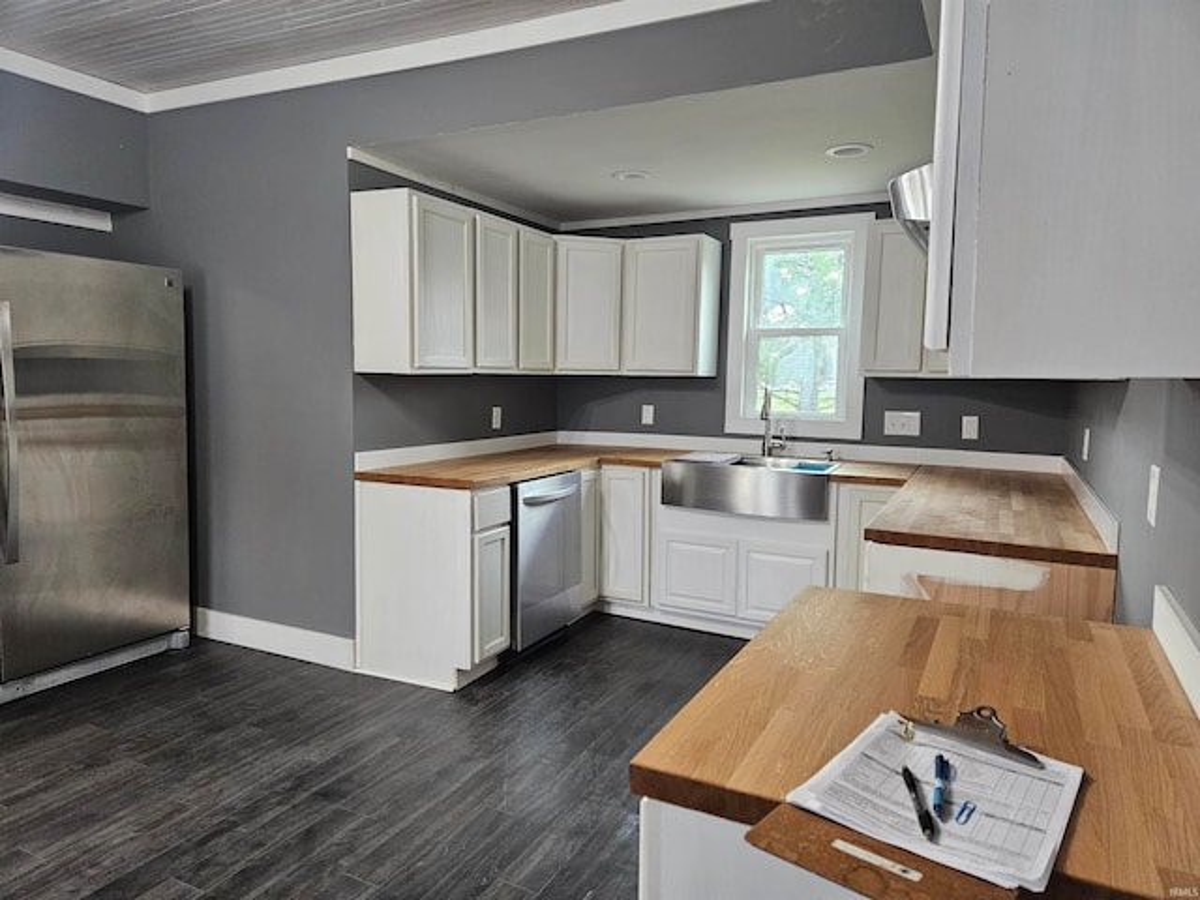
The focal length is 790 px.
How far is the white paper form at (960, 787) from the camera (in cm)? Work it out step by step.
Opposite edges: (788, 792), (1046, 887)
Physical span parallel to the image plane ≈ 29.5 cm
Span in pixels = √((1046 − 788)² + (887 − 792)²) = 275 px
Distance from the camera = focal length × physical span / span in pixels = 790 × 29.5 / 275 = 84.7 cm
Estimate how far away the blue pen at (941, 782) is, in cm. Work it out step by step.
Opposite edges: (943, 754), (940, 820)
Physical span parallel to the image plane ≈ 7.4 cm
Span in pixels = √((943 − 940)² + (820 − 754)²) = 66 px
Distance from the camera = focal length × physical span / span in pixels = 790 × 7.4 / 66 = 88.6 cm
